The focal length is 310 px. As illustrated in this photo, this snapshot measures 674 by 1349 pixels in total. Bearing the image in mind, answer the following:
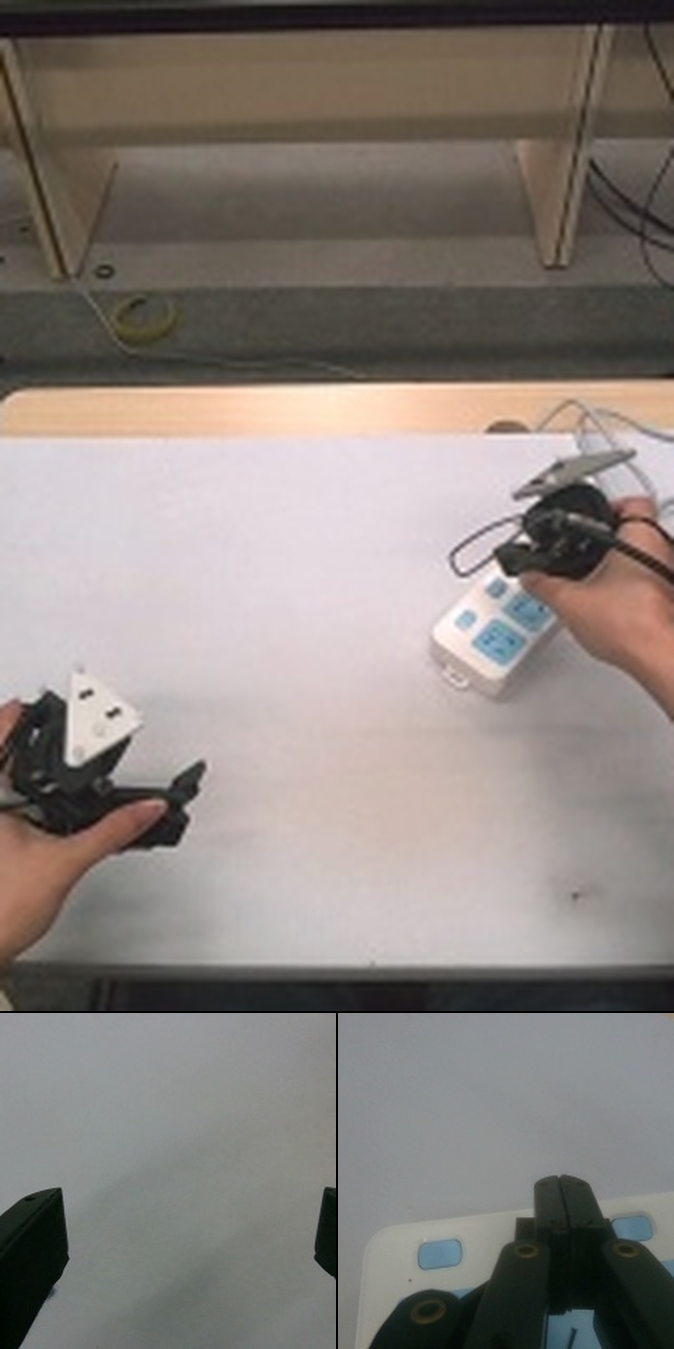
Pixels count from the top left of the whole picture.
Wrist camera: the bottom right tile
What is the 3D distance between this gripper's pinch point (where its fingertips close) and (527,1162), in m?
0.073

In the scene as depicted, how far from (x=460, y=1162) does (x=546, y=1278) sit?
13.1 cm

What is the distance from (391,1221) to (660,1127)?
6.76 inches

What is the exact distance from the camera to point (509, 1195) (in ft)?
0.569

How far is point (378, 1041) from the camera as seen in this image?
0.759 ft

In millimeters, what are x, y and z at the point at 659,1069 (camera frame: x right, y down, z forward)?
(110, -80, 208)

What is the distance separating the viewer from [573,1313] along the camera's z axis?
11.7 cm

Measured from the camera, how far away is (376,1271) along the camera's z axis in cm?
13.0

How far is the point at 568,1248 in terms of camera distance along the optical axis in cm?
7.9

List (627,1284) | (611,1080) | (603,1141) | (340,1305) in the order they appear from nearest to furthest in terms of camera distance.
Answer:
1. (627,1284)
2. (340,1305)
3. (603,1141)
4. (611,1080)

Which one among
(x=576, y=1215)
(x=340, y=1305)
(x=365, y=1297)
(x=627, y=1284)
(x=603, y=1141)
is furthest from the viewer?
(x=603, y=1141)

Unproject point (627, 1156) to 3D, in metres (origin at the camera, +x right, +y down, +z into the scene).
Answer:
(0.074, -0.015, 0.180)

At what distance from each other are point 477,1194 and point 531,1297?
121 millimetres

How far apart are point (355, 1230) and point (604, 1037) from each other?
8.38 inches

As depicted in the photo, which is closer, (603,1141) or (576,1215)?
(576,1215)

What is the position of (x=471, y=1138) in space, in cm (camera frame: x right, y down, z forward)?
(-2.1, -2.6, 19.1)

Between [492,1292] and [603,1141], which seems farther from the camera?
[603,1141]

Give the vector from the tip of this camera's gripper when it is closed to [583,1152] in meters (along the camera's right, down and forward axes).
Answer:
(0.029, -0.024, 0.072)

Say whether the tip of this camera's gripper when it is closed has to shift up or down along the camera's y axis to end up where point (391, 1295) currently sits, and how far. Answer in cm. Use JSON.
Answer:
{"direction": "down", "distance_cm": 3.9}

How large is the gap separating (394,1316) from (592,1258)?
0.048 meters

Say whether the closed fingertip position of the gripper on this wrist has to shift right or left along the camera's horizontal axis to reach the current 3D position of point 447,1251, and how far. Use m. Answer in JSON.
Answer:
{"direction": "left", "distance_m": 0.043}

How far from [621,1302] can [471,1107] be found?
16.6 centimetres

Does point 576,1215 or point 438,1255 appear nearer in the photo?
point 576,1215

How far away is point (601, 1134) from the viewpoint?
18.8cm

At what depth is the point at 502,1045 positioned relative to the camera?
0.225 metres

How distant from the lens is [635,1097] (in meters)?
0.199

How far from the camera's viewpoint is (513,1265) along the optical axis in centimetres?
6.7
